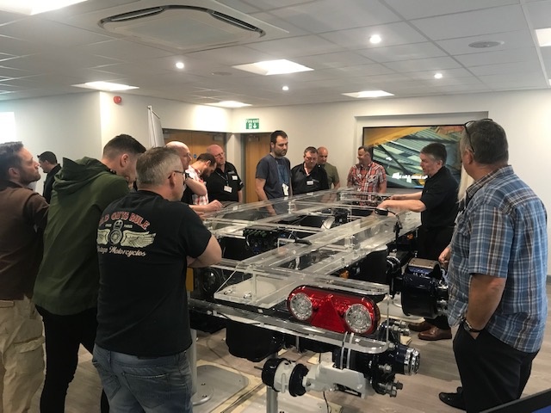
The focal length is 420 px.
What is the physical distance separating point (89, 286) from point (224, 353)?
160cm

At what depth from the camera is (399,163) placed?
6680mm

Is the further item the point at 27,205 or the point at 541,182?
the point at 541,182

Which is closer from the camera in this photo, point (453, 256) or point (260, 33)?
point (453, 256)

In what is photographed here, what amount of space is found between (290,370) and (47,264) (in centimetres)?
110

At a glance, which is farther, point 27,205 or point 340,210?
point 340,210

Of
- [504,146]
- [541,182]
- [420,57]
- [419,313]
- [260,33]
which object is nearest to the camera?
[504,146]

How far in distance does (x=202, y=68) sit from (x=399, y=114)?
11.4 feet

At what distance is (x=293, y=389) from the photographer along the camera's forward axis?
1563mm

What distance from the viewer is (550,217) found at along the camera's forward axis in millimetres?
5660

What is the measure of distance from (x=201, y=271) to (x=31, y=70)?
385 cm

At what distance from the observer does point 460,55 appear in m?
3.65

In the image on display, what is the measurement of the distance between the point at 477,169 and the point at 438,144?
1725 mm

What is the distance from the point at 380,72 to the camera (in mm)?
4477

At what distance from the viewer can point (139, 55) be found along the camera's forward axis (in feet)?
12.2

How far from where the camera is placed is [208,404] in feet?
7.95

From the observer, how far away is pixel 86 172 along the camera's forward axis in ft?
5.96

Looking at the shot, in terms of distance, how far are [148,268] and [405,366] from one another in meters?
0.93

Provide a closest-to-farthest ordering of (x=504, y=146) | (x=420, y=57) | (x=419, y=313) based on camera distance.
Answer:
(x=504, y=146) → (x=419, y=313) → (x=420, y=57)

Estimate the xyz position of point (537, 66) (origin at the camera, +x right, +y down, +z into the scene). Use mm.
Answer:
(2523, -1347, 4078)

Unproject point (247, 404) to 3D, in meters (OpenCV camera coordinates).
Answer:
(-0.16, 1.14, 2.44)

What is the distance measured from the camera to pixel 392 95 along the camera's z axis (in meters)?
6.22

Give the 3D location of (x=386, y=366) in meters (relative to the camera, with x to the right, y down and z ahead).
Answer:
(0.38, 0.55, 1.45)
